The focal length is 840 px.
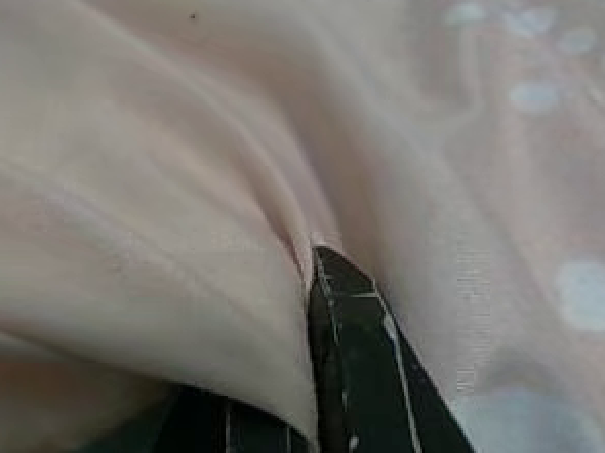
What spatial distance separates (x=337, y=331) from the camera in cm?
8.2

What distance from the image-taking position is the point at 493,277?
10.2 cm

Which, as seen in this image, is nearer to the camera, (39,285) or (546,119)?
(39,285)

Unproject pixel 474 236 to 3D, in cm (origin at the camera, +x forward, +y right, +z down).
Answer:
(10.6, 2.1, 0.1)

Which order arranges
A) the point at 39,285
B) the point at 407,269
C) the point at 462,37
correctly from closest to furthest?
the point at 39,285
the point at 407,269
the point at 462,37

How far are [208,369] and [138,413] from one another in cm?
1.4

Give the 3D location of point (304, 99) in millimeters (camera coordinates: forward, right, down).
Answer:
(123, 0, -19)

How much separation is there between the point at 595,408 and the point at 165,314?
0.05 metres

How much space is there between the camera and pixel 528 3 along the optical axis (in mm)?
154

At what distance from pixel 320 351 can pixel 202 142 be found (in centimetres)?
3.7

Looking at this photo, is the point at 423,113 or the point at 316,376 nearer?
the point at 316,376

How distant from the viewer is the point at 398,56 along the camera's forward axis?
137 mm

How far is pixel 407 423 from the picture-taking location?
7.6 cm

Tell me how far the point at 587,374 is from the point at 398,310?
0.02 m

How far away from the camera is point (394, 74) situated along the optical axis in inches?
5.19

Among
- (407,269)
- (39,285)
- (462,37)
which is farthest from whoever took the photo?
(462,37)

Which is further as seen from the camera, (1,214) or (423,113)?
(423,113)

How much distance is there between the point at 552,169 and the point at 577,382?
3.7 centimetres

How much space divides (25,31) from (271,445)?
7.7cm

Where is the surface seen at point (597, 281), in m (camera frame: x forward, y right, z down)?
(0.111, 0.037, 0.007)

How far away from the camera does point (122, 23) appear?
12.9 centimetres

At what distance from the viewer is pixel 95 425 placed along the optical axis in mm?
88

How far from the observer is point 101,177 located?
0.319 ft
